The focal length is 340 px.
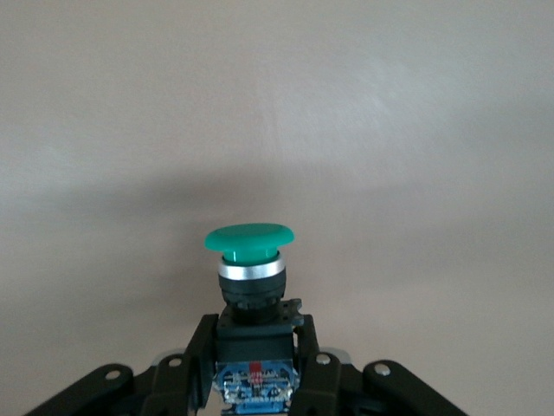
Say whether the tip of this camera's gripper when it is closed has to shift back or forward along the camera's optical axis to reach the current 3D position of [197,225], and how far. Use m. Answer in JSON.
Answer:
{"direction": "forward", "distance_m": 0.098}

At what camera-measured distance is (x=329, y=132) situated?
0.249 meters

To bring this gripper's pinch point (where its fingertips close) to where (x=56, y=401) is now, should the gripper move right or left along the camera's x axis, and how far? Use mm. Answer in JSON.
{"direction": "left", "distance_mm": 53}

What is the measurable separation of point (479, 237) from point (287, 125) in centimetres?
17.4

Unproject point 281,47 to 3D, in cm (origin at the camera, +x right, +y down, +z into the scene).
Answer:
(0.2, -11.6, 23.9)

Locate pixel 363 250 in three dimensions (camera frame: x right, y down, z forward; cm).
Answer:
(6.6, 3.3, 26.5)

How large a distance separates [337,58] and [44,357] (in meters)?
0.338

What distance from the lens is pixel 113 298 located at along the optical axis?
27.3cm

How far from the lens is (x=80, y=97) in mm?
245

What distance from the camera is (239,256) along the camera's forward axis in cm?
13.7

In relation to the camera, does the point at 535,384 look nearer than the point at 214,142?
No

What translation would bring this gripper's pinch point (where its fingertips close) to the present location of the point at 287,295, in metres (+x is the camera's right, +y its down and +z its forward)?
(0.018, 0.010, 0.108)

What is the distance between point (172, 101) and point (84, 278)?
0.521 ft

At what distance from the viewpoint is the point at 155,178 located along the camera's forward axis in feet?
0.839

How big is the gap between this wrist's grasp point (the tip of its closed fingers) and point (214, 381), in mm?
32

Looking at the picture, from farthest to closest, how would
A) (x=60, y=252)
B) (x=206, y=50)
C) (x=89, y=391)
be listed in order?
1. (x=60, y=252)
2. (x=206, y=50)
3. (x=89, y=391)

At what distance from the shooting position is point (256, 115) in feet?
0.811

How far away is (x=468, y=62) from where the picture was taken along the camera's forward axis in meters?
0.240

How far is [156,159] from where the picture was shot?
0.830 feet

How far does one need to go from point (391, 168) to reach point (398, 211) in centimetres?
3.4

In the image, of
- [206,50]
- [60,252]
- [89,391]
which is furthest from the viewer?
[60,252]

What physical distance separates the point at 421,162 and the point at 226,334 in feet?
0.636

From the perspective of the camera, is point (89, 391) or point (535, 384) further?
point (535, 384)

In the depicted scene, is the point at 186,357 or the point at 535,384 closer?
the point at 186,357

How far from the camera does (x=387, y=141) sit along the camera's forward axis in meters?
0.250

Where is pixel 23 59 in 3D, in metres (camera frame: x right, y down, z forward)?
(-0.185, -0.109, 0.241)

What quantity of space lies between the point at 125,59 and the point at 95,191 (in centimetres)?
10.1
